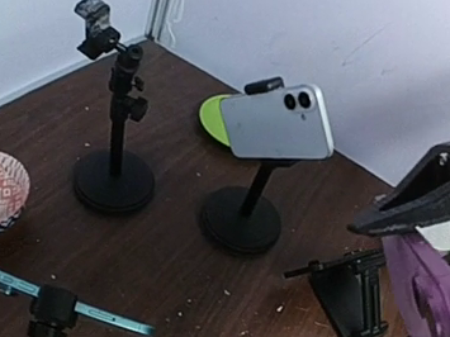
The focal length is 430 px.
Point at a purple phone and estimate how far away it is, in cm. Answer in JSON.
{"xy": [431, 294], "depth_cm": 12.3}
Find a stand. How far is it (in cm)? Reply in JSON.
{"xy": [240, 219], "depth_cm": 57.2}
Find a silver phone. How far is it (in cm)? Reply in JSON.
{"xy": [275, 124], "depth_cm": 41.3}
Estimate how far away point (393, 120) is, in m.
0.782
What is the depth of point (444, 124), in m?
0.740
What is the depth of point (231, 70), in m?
0.891
